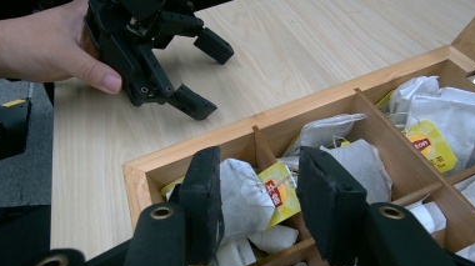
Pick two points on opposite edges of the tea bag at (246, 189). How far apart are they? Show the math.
True span ≈ 3.5 cm
Edge pixels: (245, 163), (249, 233)
Span in the image = √((249 - 245)² + (233 - 163)²) = 70 px
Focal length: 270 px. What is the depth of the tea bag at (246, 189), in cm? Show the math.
Depth = focal length × true span / span in the image = 270 × 3.5 / 70 = 13.5 cm
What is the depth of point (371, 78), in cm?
17.4
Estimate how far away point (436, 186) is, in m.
0.130
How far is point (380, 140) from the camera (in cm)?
16.3
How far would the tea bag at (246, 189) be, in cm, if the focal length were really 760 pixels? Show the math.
Depth = focal length × true span / span in the image = 760 × 3.5 / 70 = 38.0 cm
